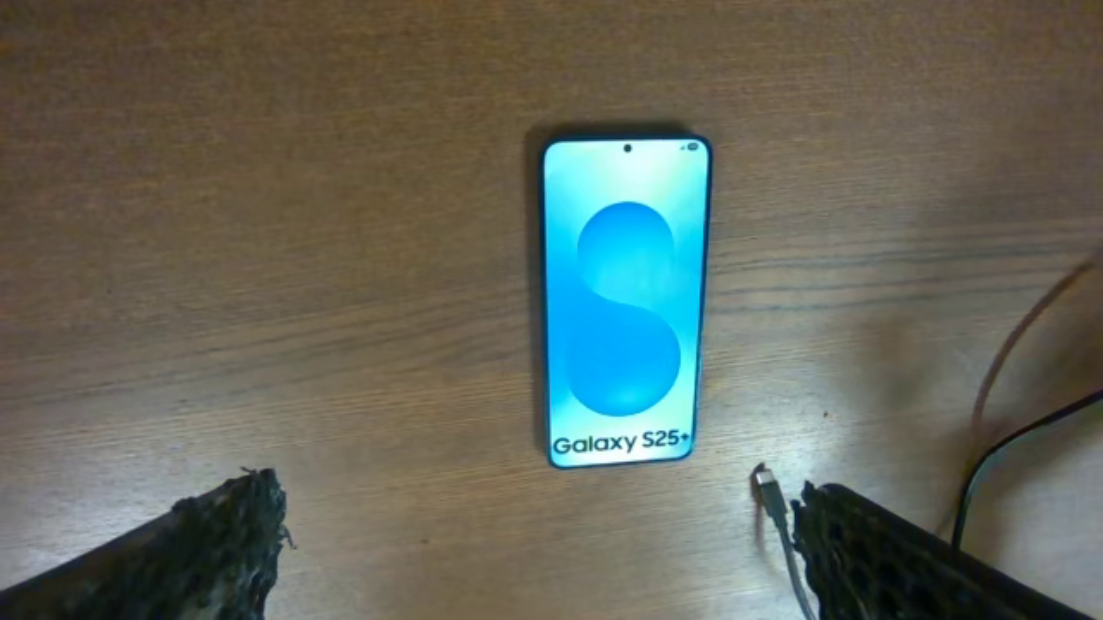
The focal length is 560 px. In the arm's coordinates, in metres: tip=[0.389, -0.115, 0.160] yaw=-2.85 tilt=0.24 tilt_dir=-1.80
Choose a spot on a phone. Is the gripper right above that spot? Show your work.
Phone: pixel (626, 186)
Spot straight below the gripper: (505, 294)
Gap right in the image ≈ 0.052 m
Gap up in the image ≈ 0.049 m
Image right, in the arm's axes = (cos(yaw), sin(yaw)) = (cos(-2.85), sin(-2.85)) = (-0.958, -0.287)
Image up, in the arm's axes = (-sin(yaw), cos(yaw)) = (0.287, -0.958)
Move = gap right * image right + gap up * image up = 0.052 * (-0.958, -0.287) + 0.049 * (0.287, -0.958) = (-0.036, -0.062) m
New position = tip + move = (0.389, -0.115) + (-0.036, -0.062) = (0.353, -0.177) m
Length of the move = sqrt((-0.036)^2 + (-0.062)^2) = 0.072 m
Lined up (within 0.02 m)? 0.072 >= 0.02, so no
